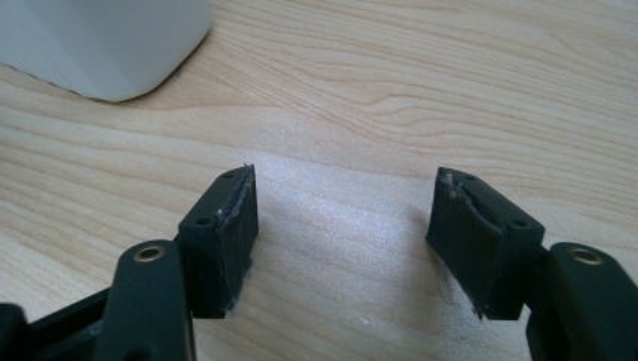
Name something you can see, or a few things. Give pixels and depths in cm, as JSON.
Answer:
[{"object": "organiser", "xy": [97, 45], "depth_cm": 10.7}]

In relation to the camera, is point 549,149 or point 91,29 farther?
point 549,149

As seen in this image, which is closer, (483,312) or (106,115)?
(483,312)

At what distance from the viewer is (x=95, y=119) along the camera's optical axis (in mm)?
130

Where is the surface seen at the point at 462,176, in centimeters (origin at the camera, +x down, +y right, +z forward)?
(-0.1, 3.8, 8.5)

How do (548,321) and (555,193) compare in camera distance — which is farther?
(555,193)

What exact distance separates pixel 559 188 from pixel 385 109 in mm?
69

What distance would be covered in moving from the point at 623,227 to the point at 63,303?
17.9 centimetres

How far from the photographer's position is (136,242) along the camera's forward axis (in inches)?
4.14

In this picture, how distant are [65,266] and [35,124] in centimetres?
6.5

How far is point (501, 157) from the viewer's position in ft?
0.40

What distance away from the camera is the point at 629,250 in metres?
0.10

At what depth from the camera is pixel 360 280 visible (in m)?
0.10

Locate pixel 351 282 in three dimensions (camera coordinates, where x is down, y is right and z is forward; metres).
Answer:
(0.031, 0.010, 0.099)

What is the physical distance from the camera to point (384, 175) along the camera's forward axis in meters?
0.12

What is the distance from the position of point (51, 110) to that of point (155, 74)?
4.5 centimetres

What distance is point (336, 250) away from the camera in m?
0.10

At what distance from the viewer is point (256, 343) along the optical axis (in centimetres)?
9.1
